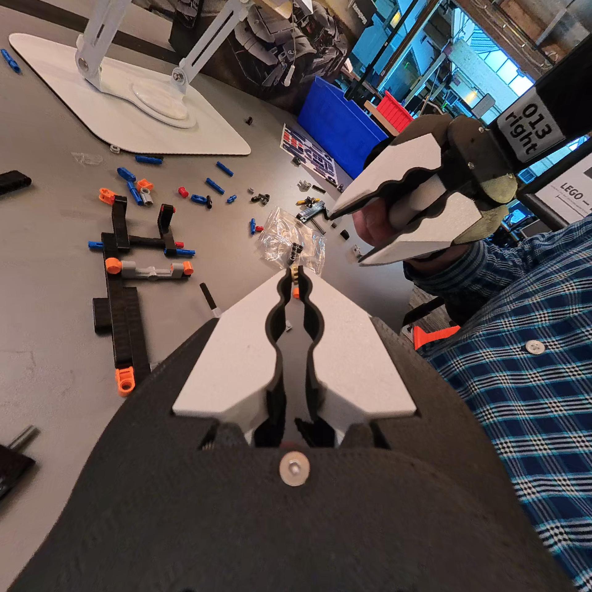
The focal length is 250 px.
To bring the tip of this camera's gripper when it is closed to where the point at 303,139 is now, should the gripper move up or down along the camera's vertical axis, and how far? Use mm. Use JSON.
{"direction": "up", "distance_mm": 366}

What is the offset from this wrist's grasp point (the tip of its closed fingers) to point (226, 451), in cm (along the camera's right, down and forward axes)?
(-1.5, 4.8, -10.0)

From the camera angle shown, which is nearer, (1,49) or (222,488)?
(222,488)

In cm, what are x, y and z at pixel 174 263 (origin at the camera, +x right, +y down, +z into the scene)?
(-9.3, -2.5, 19.1)

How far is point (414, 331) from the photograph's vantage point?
186.9 centimetres

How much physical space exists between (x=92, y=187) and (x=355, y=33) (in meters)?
0.719

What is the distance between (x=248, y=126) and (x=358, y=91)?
16.657 ft

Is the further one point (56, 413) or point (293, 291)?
point (293, 291)

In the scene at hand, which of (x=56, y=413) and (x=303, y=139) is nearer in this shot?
(x=56, y=413)

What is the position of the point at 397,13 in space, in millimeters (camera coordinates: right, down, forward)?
(1973, -5498, 4838)

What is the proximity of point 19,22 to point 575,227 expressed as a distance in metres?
0.666

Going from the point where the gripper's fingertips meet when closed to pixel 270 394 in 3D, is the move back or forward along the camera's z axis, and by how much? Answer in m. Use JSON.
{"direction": "back", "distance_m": 0.082}

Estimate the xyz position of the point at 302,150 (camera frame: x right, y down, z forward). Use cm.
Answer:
(1.4, -32.3, 55.0)

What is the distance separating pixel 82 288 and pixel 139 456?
0.152m

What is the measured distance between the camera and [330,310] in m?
0.099

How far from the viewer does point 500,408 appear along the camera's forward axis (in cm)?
18.2

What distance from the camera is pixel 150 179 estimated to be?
24.5 centimetres

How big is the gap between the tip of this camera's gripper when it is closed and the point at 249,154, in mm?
335

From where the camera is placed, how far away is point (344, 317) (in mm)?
95

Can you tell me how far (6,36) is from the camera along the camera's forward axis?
242 mm

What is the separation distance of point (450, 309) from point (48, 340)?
0.442 m

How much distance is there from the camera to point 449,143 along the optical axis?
7.09 inches

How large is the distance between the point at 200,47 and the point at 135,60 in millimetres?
108

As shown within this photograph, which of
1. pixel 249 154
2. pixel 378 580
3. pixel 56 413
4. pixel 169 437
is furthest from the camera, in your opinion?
pixel 249 154

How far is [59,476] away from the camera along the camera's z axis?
0.113 meters

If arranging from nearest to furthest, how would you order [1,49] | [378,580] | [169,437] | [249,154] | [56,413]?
[378,580] → [169,437] → [56,413] → [1,49] → [249,154]

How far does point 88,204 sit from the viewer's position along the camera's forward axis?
194mm
